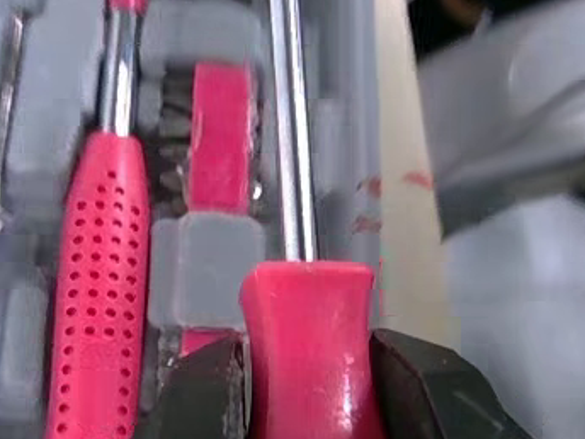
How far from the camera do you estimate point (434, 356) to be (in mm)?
82

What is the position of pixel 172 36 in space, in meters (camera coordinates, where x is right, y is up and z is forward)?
(-0.031, 0.046, 0.174)

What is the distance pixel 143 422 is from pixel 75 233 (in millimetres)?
85

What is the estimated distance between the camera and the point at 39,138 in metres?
0.157

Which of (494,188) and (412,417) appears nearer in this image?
(412,417)

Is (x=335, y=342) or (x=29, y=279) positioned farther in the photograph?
(x=29, y=279)

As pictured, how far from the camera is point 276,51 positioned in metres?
0.106

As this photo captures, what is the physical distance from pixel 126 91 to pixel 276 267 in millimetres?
93

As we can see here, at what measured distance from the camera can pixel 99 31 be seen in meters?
0.170

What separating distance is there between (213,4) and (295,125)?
89 mm

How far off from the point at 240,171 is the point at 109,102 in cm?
3.6

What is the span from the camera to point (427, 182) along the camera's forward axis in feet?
0.636

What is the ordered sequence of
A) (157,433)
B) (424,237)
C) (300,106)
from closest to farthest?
(157,433) < (300,106) < (424,237)

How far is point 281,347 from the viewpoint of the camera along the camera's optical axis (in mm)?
84

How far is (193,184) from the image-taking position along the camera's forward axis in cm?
15.6

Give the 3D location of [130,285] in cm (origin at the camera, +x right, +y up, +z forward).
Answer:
(-3.6, -1.5, 14.7)

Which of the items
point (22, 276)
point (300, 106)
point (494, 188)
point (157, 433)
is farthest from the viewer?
point (494, 188)

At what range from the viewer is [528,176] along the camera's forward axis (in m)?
0.341

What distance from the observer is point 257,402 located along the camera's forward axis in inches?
3.23

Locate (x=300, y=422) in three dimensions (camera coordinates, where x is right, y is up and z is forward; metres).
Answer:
(0.001, -0.025, 0.079)

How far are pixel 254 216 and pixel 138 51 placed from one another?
0.053 metres

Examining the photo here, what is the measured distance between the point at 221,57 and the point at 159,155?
3.0cm

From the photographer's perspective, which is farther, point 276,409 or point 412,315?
point 412,315
